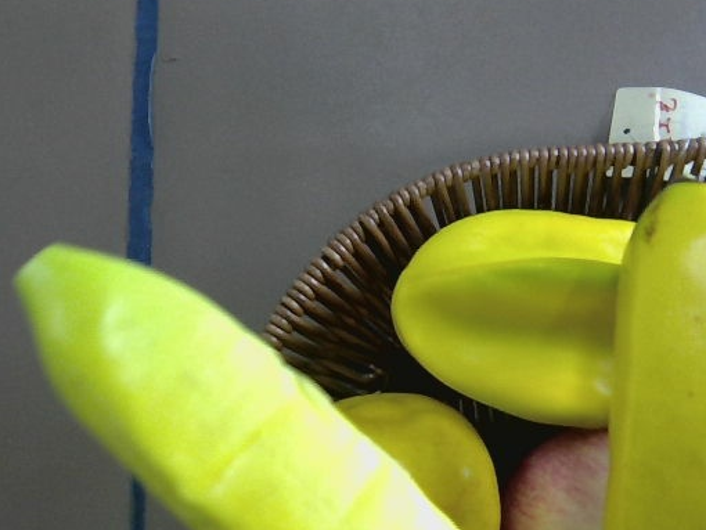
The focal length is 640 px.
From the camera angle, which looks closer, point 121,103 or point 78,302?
point 78,302

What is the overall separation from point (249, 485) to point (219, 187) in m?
0.173

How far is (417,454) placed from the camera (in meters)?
0.154

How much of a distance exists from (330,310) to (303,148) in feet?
0.270

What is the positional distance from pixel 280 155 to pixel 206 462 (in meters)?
0.175

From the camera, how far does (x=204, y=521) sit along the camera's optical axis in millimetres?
111

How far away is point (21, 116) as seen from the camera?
0.894 feet

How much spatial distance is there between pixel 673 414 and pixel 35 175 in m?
0.252

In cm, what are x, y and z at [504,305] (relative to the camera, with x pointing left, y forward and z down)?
(-4.0, 16.8, 1.1)

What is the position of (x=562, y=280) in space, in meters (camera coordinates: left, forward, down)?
(-0.054, 0.164, 0.004)

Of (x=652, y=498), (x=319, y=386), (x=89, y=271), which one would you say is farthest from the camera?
(x=319, y=386)

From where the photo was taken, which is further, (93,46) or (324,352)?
(93,46)

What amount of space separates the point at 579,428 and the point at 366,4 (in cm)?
19.8

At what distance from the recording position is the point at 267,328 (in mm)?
212

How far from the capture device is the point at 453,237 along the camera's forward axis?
0.184 meters

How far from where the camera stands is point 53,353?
0.406 ft

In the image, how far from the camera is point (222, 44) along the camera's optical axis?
0.276 meters

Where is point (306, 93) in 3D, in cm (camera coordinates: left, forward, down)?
(1.9, 27.2, -7.2)

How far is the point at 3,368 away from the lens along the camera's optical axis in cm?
25.5

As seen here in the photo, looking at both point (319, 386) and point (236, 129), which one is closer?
point (319, 386)

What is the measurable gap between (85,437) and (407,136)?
0.177 metres

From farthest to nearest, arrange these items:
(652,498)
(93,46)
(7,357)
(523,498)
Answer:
(93,46)
(7,357)
(523,498)
(652,498)

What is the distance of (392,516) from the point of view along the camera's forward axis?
0.116 meters
